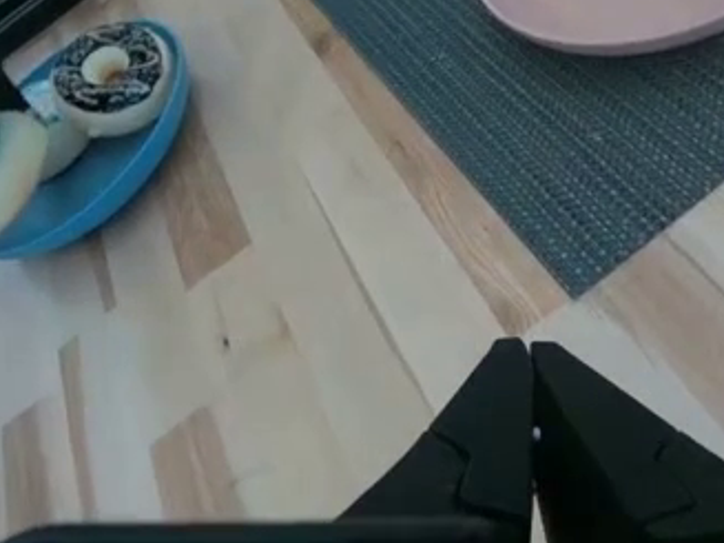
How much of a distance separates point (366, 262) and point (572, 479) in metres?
0.29

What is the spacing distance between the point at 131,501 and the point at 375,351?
0.14m

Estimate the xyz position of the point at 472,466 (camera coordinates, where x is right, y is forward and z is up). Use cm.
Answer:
(1.0, 6.7, -1.8)

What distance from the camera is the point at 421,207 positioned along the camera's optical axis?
0.36 metres

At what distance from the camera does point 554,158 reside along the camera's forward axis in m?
0.34

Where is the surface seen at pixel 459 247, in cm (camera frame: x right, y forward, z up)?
(4.7, 33.8, 1.2)

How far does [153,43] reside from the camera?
500 millimetres

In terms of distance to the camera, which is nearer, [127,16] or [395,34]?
[395,34]

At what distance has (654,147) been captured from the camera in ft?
1.02

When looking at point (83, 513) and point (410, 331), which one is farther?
point (83, 513)

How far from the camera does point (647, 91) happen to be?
325 mm

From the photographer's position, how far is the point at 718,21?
29.4cm

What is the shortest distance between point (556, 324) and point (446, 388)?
54 mm

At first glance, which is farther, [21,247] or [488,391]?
[21,247]

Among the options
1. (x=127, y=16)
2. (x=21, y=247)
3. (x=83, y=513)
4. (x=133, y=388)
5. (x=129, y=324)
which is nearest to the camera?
(x=83, y=513)

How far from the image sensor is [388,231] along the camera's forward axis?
36.5 cm

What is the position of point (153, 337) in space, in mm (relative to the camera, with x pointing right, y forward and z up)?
(-111, 412, -36)

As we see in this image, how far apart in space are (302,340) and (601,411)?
11.28 inches

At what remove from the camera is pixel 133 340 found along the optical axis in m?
0.42

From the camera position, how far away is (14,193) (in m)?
0.45

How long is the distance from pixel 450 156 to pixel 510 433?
306 mm

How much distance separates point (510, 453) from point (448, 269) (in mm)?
268

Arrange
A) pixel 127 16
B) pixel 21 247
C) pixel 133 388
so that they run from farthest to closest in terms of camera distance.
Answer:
1. pixel 127 16
2. pixel 21 247
3. pixel 133 388
